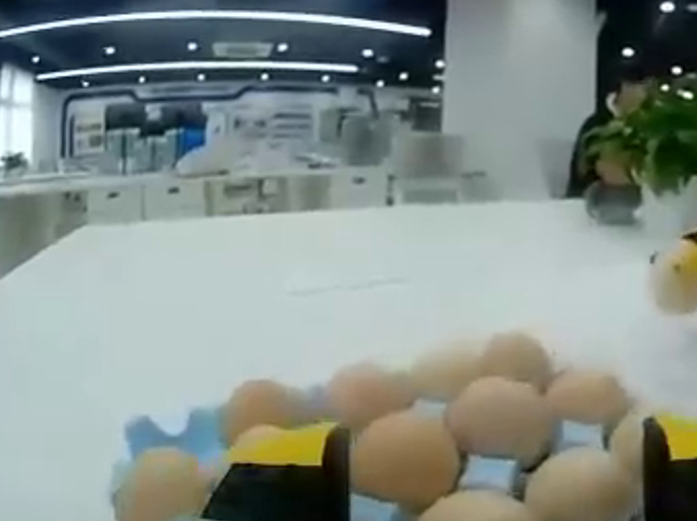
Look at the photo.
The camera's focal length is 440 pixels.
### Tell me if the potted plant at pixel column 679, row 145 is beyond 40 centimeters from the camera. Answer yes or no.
Yes.

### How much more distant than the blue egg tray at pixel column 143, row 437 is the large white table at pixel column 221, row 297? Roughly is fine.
29 centimeters.

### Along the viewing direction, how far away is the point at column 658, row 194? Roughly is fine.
67 centimeters.

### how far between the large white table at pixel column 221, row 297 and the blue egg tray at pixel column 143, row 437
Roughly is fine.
30 centimeters.

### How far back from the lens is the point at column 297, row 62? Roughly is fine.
502 centimeters.

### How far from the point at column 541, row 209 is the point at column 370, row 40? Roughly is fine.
457 centimeters.

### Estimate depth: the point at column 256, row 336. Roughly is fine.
38 centimeters.

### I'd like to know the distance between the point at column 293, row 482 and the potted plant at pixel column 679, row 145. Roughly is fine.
83 centimeters.

